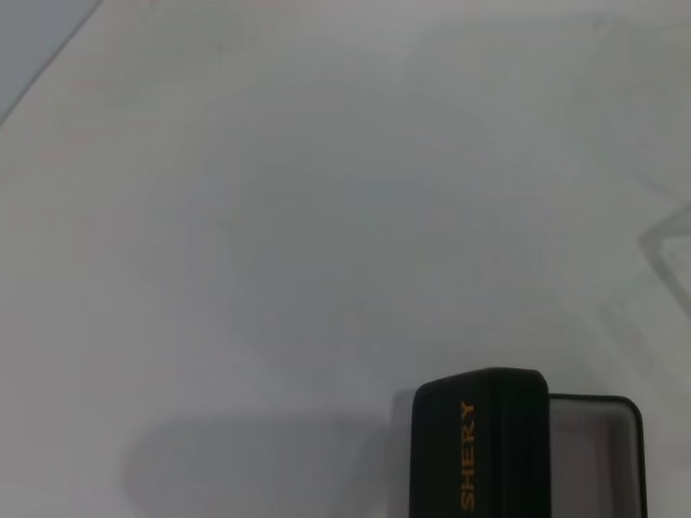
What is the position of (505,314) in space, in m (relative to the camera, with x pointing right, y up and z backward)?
(0.083, -0.026, -0.326)

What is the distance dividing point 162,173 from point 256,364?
11.2 centimetres

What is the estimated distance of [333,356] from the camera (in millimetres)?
320

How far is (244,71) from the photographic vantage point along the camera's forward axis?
1.166 ft

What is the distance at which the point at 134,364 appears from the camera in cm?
32.0

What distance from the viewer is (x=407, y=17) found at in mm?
361

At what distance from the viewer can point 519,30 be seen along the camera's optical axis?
14.31 inches

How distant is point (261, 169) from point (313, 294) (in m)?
0.07

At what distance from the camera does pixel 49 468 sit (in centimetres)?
30.9

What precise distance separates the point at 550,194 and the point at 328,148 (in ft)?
0.38

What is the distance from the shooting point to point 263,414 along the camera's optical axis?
0.31m

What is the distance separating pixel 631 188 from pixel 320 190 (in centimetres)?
16.0

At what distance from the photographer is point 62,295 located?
32.9cm

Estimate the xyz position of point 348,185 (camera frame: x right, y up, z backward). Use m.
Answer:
(0.005, 0.040, -0.340)
